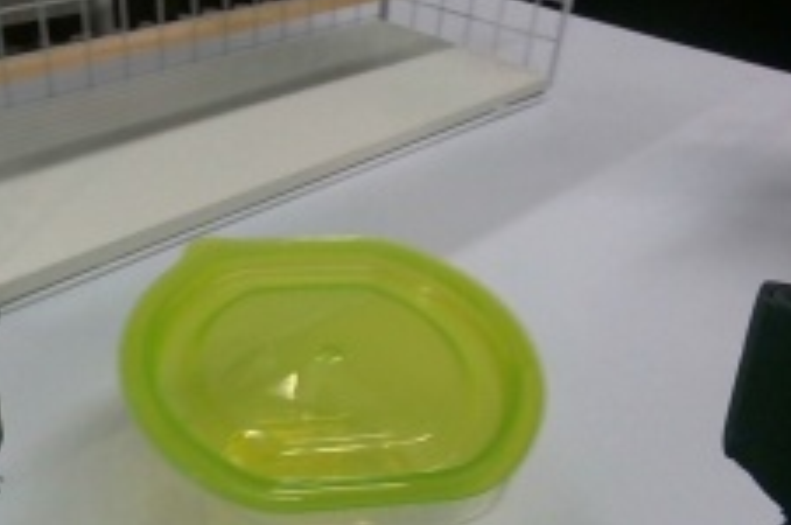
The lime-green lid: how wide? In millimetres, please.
102 millimetres

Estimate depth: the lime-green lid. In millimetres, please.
198 millimetres

